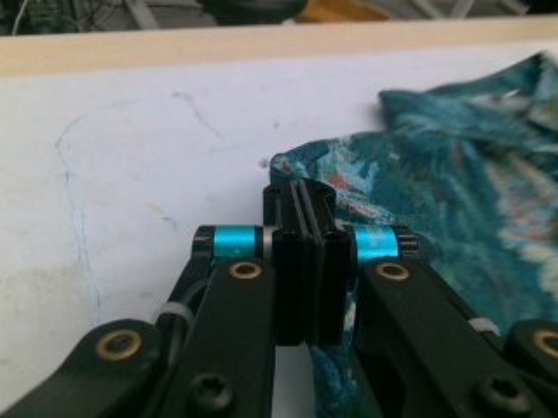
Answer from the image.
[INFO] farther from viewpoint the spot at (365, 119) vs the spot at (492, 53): the spot at (492, 53)
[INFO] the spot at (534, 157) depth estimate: 236 mm
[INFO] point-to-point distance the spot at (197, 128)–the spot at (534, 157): 202 mm
